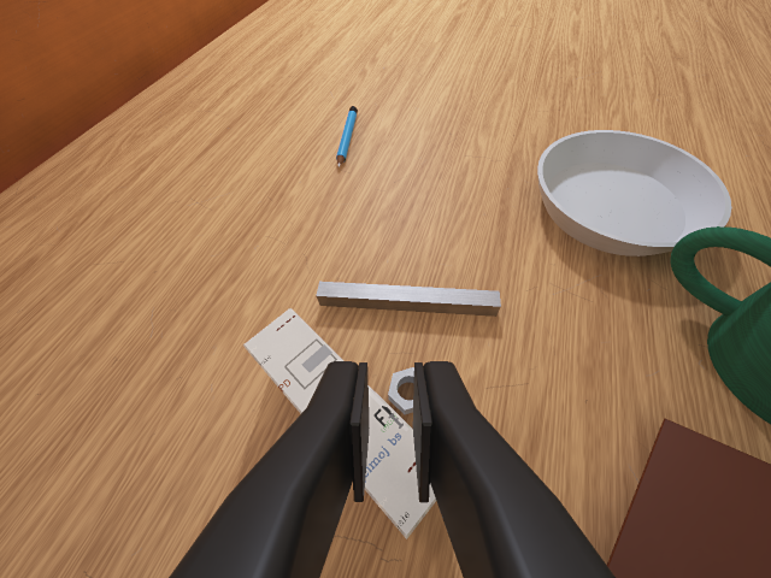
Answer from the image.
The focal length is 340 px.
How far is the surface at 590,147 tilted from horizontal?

63°

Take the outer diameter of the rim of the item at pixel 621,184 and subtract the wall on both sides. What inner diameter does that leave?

0.112 m

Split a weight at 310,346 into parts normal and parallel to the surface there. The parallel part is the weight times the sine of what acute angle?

0°

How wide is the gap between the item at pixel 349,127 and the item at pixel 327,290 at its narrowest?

0.120 m

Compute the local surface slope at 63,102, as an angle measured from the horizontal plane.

90°

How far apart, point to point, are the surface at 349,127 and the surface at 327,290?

0.179 m

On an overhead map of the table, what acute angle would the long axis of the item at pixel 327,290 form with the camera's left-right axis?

5°

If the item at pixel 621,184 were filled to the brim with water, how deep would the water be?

0.020 m

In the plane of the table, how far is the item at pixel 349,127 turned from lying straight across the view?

85°

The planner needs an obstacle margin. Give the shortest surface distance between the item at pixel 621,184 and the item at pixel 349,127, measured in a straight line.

0.150 m

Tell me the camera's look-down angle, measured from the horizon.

57°

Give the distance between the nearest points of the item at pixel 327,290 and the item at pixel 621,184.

0.069 m

